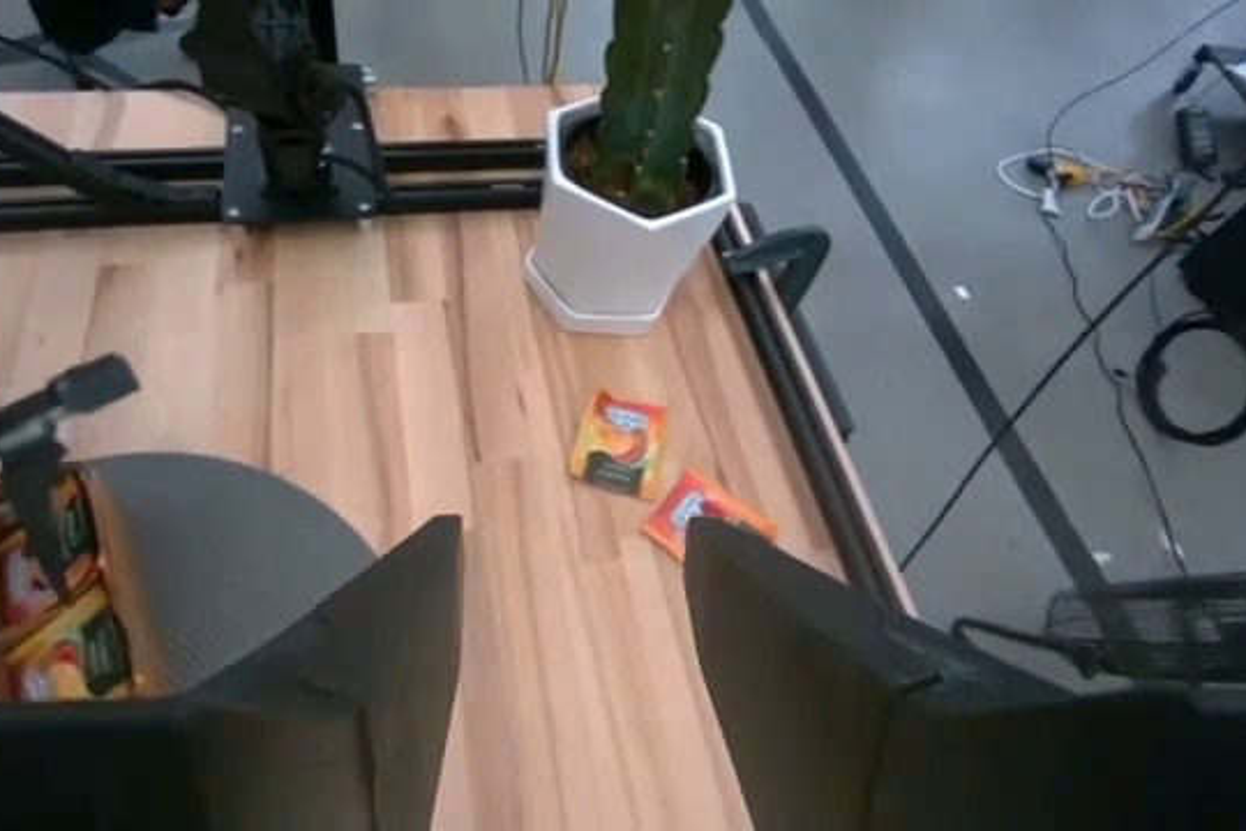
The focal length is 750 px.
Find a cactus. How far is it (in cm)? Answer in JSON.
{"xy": [665, 45], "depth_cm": 43.3}
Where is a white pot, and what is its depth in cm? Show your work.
Location: (608, 261)
Edge pixels: (543, 209), (712, 235)
Size in pixels = √((712 − 543)² + (235 − 209)²) = 171 px
Physical size ≈ 12.1 cm
Distance from the camera = focal length × physical size / size in pixels = 750 × 12.1 / 171 = 53.1 cm
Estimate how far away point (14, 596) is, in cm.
41.8
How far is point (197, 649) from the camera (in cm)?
44.9
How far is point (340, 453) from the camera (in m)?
0.532
